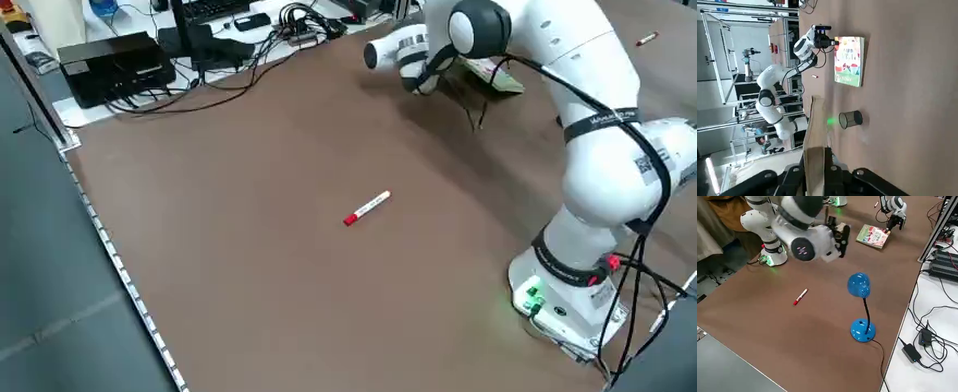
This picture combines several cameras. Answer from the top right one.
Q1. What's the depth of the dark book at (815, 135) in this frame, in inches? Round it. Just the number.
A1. 5

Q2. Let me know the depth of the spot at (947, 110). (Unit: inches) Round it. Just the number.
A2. 17

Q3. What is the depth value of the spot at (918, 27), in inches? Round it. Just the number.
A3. 19

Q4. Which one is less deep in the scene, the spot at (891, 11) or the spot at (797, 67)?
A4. spot at (891, 11)

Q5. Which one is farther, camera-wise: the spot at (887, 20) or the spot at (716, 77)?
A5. spot at (716, 77)

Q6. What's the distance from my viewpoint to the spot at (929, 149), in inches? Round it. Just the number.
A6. 20

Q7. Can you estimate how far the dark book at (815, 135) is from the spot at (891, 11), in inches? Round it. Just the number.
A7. 24

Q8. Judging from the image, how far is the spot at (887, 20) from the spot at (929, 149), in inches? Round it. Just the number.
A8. 19

